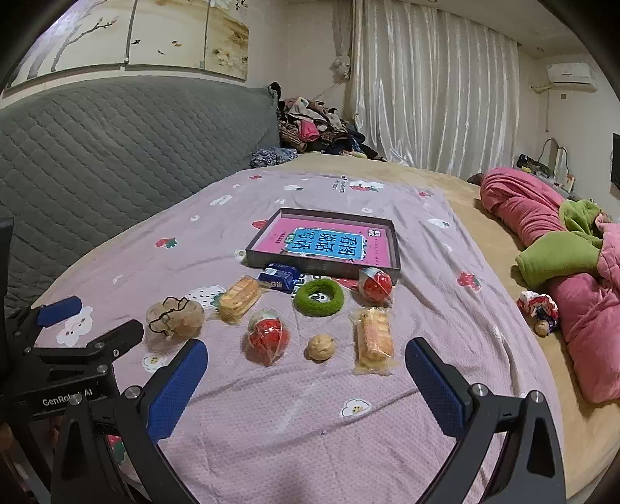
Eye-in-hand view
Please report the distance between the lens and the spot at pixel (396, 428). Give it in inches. About 7.9in from the camera.
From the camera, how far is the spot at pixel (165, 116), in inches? I'd say 26.2in.
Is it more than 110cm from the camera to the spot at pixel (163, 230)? No.
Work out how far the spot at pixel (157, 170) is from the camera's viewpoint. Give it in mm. Maybe 698mm.
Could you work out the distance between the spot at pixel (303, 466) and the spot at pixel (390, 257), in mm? Around 424mm.
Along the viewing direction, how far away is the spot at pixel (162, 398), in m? Estimated at 0.064m.
